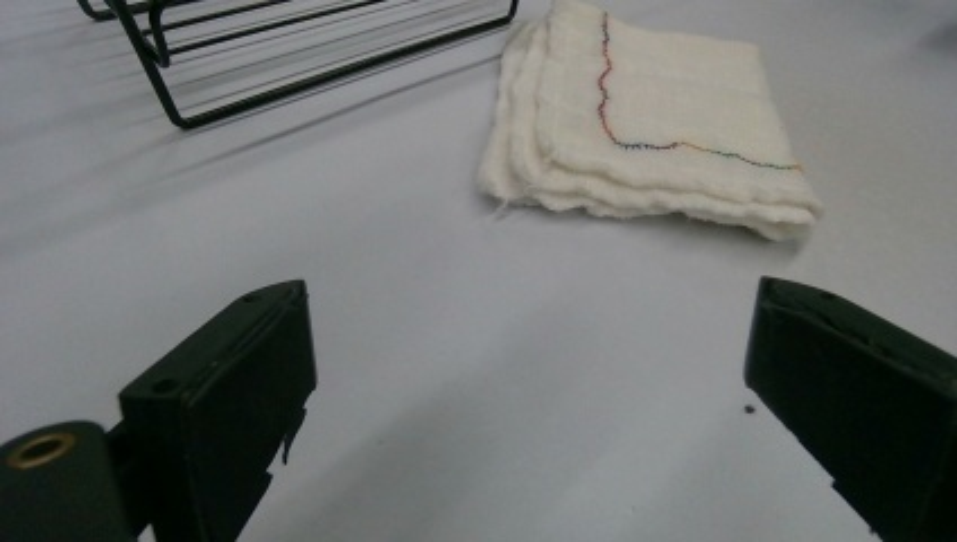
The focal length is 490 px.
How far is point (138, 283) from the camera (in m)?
0.16
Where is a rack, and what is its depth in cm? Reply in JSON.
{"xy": [240, 53], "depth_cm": 24.6}
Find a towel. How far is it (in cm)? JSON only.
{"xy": [639, 129], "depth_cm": 21.8}
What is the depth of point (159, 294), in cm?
15.8
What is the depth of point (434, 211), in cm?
19.4
